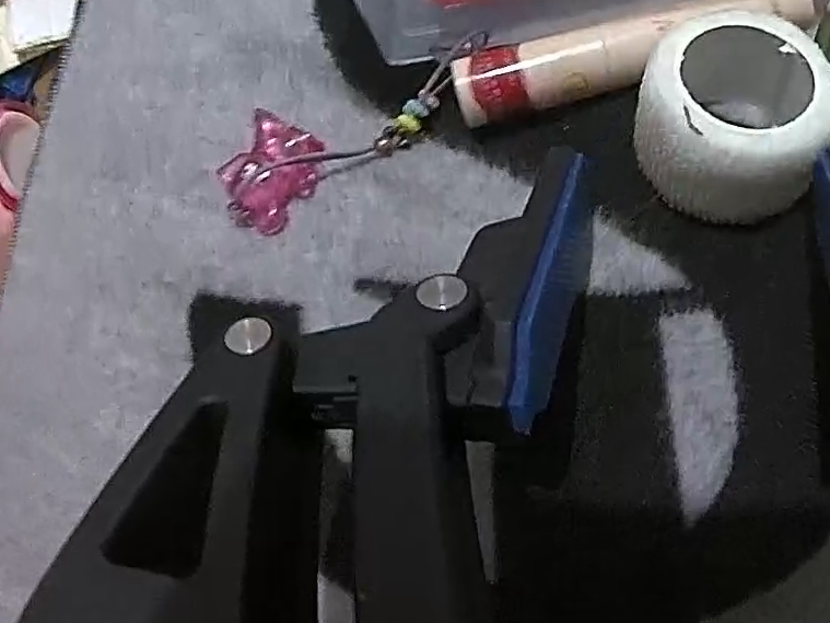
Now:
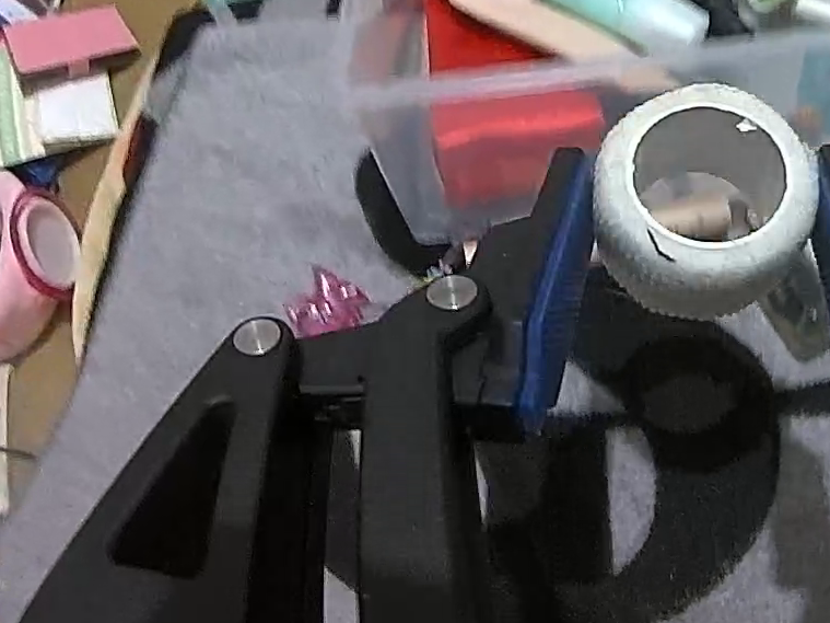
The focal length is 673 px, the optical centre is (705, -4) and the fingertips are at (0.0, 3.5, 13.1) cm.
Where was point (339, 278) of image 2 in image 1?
[288, 125]
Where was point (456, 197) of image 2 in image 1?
out of view
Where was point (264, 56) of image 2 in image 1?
out of view
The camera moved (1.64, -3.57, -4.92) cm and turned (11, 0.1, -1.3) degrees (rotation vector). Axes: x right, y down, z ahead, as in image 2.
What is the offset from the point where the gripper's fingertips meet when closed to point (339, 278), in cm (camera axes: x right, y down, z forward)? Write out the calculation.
Match in image 1: (288, 125)
Lens distortion: too large to triangulate
Depth ~ 17.3 cm
Right of the camera ~ -11.4 cm
Down from the camera ~ 8.8 cm
From the fingertips = (right, down, depth) - fingertips = (-11.4, 8.8, 17.3) - (0.0, 3.5, 13.1) = (-11.4, 5.3, 4.2) cm
Between the fingers? no
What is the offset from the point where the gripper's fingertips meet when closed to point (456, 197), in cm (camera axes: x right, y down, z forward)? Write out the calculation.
Match in image 1: out of view, so can't triangulate
Depth ~ 18.3 cm
Right of the camera ~ -7.4 cm
Down from the camera ~ 6.0 cm
From the fingertips = (right, down, depth) - fingertips = (-7.4, 6.0, 18.3) - (0.0, 3.5, 13.1) = (-7.4, 2.5, 5.2) cm
Between the fingers? no
